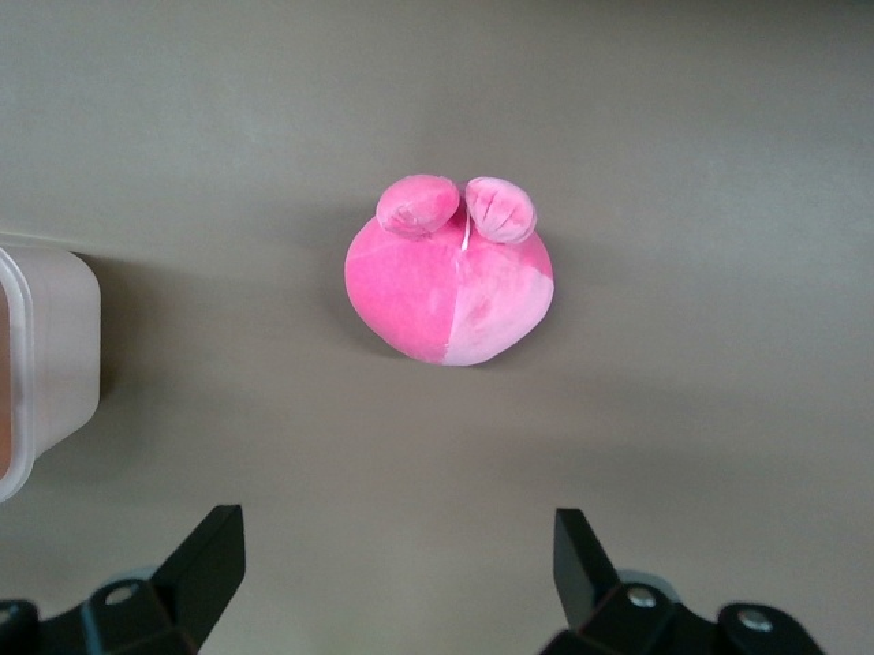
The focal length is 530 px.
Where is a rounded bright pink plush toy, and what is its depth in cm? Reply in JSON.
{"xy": [447, 269], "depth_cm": 40.0}
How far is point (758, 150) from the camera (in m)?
0.522
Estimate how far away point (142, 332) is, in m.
0.559
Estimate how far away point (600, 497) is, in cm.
59.0
